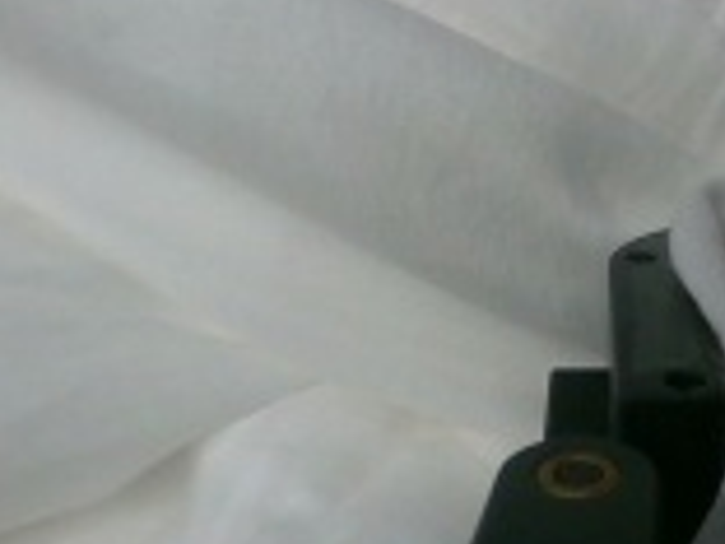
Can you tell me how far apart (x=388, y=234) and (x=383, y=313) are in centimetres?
1.3

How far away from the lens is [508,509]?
0.07 metres

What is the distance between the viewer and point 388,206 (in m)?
0.16

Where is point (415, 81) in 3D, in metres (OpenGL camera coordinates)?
(0.009, 0.031, -0.165)

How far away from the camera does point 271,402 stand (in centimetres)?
17.4

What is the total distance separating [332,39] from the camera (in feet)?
0.56

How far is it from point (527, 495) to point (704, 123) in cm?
10.1

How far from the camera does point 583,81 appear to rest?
0.530 feet

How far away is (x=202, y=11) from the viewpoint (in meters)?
0.18

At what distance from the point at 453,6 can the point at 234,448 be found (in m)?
0.08

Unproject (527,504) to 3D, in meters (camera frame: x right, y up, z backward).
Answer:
(0.011, -0.016, -0.068)

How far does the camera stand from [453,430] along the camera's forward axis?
15.9cm

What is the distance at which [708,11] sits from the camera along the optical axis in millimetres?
155

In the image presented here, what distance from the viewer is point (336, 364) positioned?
0.546ft

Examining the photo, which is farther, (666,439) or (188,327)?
(188,327)

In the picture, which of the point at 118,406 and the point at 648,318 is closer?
the point at 648,318

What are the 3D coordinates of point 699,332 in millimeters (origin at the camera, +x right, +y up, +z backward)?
(29, -5, -85)

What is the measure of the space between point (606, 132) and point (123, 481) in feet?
0.32

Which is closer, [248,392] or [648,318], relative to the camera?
[648,318]

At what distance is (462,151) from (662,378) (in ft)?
0.28

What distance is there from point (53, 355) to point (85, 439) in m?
0.01
